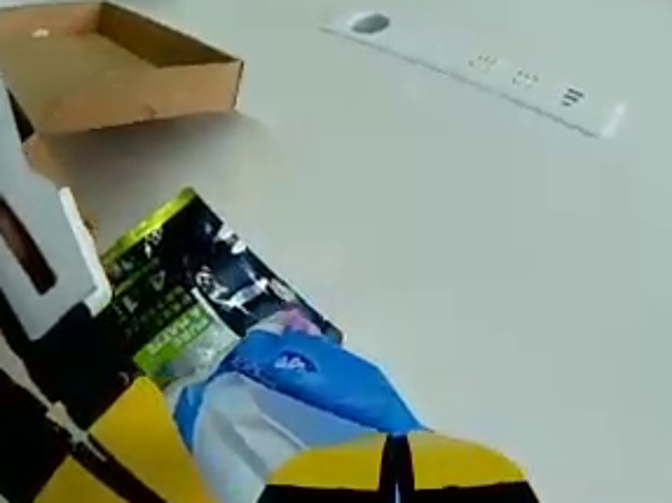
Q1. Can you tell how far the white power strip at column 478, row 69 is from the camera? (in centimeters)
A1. Roughly 38.3 cm.

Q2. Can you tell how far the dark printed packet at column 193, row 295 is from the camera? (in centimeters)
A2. Roughly 27.5 cm.

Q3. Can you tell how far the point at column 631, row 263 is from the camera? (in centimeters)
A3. Roughly 24.9 cm.

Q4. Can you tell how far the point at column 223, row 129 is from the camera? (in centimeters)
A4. Roughly 37.3 cm.

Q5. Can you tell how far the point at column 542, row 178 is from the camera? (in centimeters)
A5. Roughly 29.8 cm.

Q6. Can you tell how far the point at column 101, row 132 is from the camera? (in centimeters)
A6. Roughly 40.1 cm.

